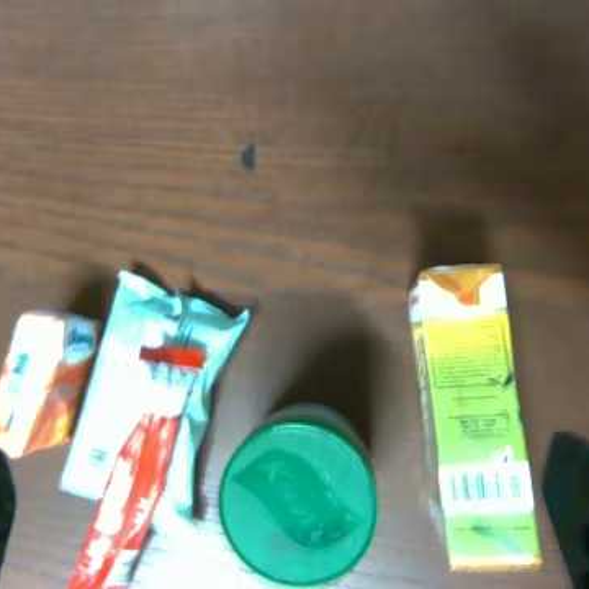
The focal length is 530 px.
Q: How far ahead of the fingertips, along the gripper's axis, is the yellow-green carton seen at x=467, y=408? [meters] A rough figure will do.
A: 0.12m
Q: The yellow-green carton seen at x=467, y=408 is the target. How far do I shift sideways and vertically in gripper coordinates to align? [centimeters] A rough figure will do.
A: Right: 9cm and down: 7cm
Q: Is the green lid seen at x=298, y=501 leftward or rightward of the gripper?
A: Right
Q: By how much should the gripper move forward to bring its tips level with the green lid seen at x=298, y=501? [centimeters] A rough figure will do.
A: 9cm
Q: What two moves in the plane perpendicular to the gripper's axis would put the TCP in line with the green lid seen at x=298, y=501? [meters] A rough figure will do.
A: Right: 0.01m and down: 0.09m
